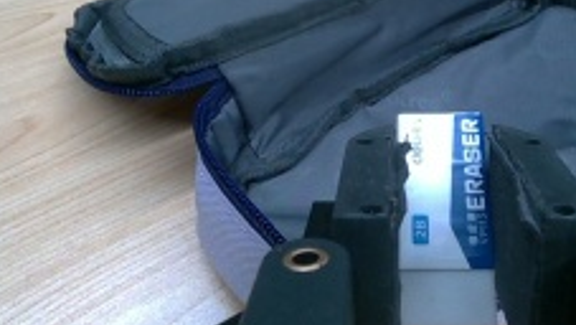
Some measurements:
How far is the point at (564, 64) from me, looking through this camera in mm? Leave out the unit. 228
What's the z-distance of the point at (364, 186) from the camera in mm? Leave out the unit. 85
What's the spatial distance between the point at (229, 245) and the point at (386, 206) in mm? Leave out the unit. 85
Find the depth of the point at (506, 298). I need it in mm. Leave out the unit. 86
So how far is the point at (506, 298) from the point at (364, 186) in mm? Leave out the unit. 30
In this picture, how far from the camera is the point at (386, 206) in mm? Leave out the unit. 78
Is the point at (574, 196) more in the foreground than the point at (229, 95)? Yes.
